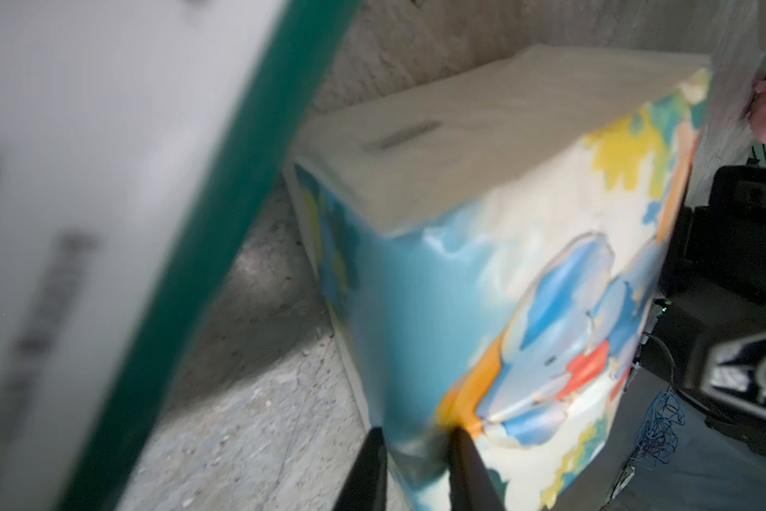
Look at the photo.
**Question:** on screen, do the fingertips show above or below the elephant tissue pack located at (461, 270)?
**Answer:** below

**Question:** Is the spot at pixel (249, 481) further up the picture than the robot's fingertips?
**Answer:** no

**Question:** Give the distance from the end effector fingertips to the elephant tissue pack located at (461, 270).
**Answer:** 0.057m

